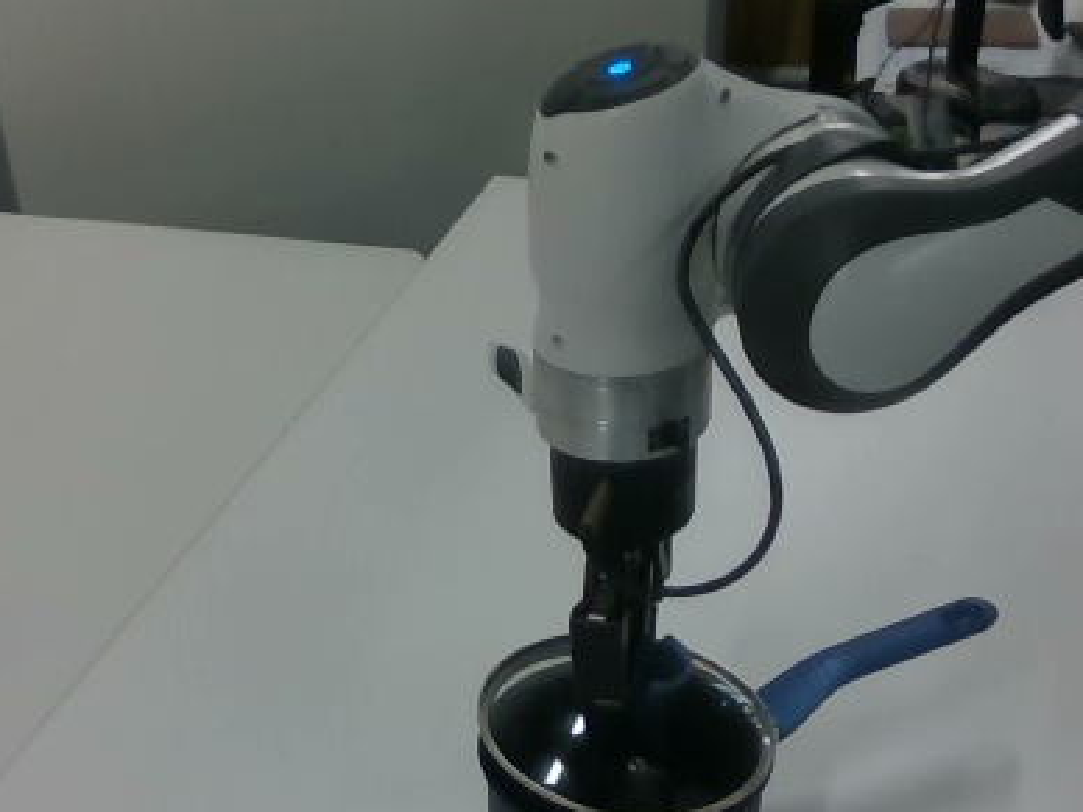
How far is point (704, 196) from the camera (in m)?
0.756
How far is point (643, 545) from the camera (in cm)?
85.3
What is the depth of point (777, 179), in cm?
72.7
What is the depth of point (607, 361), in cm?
78.7
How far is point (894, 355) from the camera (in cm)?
69.3
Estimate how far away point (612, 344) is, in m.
0.783
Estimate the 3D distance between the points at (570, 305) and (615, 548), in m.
0.133
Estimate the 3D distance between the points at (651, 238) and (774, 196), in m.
0.057
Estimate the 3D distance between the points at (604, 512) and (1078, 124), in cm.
27.5
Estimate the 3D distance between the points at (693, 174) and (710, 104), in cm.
3.0
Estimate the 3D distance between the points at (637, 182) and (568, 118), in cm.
4.1
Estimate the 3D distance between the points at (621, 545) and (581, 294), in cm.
13.9
